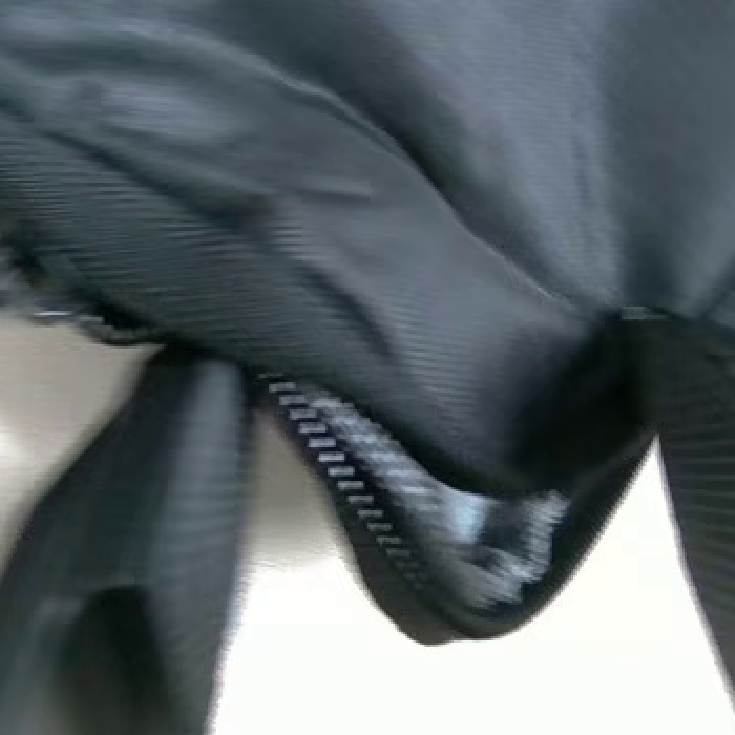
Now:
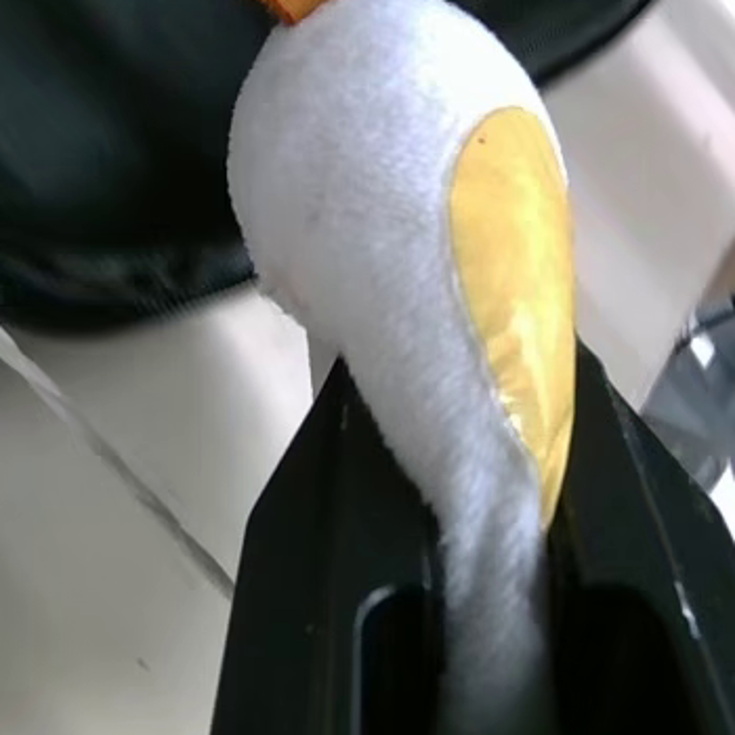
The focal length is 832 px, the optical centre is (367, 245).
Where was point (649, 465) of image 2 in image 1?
on the gripper
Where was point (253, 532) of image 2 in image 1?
on the gripper
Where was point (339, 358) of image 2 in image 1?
on the gripper
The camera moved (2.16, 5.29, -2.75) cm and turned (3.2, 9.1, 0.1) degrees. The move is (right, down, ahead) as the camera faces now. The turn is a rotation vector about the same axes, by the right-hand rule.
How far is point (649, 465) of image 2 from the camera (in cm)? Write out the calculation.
In image 1: it moves with the camera, so can't triangulate
Depth by eye ≈ 6.4 cm
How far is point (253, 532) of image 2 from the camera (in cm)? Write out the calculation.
In image 1: it moves with the camera, so can't triangulate
Depth by eye ≈ 6.0 cm
